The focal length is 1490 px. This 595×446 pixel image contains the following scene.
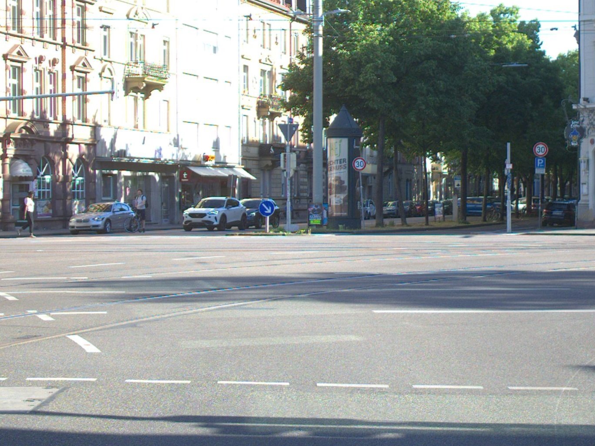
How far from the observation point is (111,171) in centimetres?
7691

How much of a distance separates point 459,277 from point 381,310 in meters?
5.63

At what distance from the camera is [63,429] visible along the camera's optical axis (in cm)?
884

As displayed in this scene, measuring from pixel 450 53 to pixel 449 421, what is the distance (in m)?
60.1

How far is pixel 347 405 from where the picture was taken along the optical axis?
33.1 ft

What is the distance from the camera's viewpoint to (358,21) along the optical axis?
69455mm

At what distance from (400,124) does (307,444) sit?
65.4 metres

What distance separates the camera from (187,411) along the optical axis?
957 centimetres

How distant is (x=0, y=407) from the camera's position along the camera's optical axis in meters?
9.48

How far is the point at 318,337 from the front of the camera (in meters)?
14.2

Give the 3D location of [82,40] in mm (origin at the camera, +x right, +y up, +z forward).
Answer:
(-10631, 8989, 73712)

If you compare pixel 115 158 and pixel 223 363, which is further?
pixel 115 158

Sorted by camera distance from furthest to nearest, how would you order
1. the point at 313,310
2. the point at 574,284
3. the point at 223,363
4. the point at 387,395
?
the point at 574,284, the point at 313,310, the point at 223,363, the point at 387,395

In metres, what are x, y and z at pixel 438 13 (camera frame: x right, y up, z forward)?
(6.69, 9.91, 70.60)

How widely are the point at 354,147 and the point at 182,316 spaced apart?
49.1 meters

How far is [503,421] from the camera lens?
953cm

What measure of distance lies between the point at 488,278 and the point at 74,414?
549 inches

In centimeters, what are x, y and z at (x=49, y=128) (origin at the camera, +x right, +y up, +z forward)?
(-1159, 436, 6968)

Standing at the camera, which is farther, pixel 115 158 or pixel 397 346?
pixel 115 158

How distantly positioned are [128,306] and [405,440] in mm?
9132

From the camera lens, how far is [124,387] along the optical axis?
10697 mm

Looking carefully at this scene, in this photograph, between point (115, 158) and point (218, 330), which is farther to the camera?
point (115, 158)

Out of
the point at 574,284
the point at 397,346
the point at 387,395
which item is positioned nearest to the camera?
the point at 387,395
